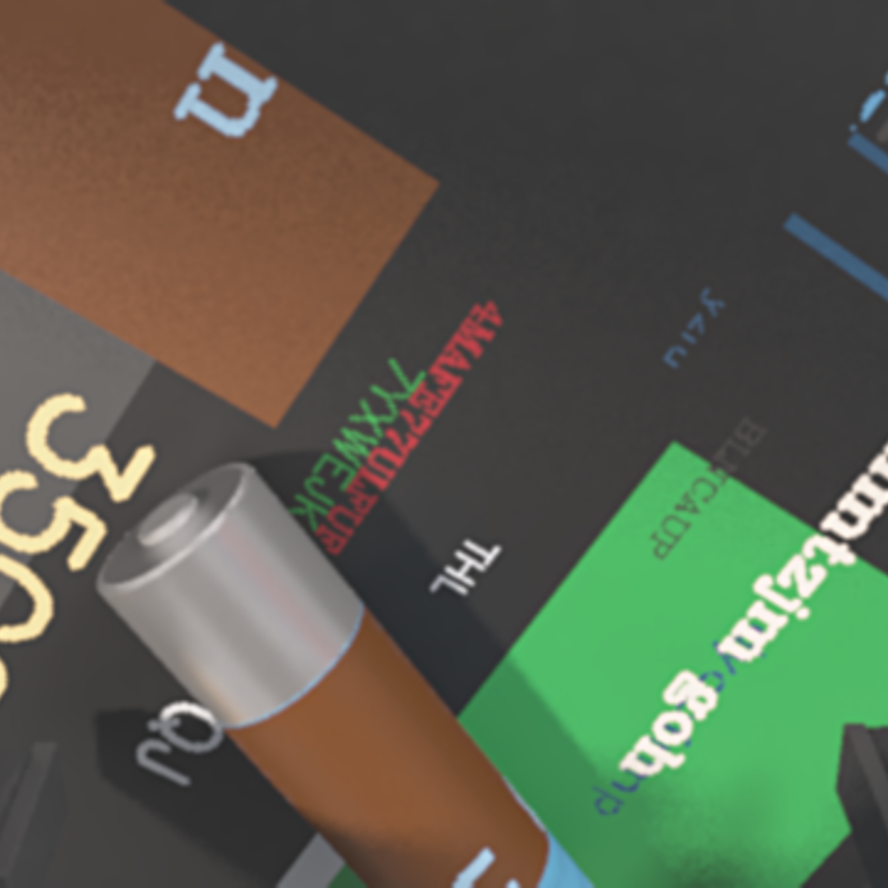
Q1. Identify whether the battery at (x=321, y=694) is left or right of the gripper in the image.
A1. left

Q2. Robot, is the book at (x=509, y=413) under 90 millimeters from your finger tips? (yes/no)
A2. yes

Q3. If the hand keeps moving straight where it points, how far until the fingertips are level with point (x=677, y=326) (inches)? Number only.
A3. 0.5

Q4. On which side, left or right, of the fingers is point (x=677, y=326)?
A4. right

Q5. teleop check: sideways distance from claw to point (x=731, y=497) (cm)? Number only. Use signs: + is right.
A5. 2.9

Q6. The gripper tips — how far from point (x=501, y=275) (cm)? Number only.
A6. 5.1

